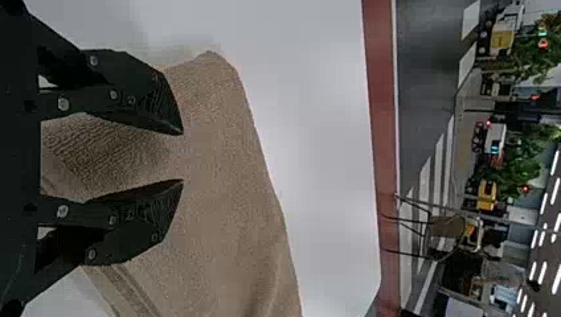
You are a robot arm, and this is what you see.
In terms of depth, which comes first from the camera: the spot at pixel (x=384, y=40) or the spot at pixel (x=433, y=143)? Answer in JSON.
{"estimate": "spot at pixel (x=384, y=40)"}
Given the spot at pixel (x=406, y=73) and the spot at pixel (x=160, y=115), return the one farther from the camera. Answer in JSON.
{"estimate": "spot at pixel (x=406, y=73)"}
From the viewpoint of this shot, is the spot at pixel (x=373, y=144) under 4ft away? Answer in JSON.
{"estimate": false}
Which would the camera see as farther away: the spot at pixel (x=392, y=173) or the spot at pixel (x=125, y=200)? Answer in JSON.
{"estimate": "spot at pixel (x=392, y=173)"}
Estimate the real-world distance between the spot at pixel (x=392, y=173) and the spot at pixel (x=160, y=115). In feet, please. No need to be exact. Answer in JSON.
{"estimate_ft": 11}
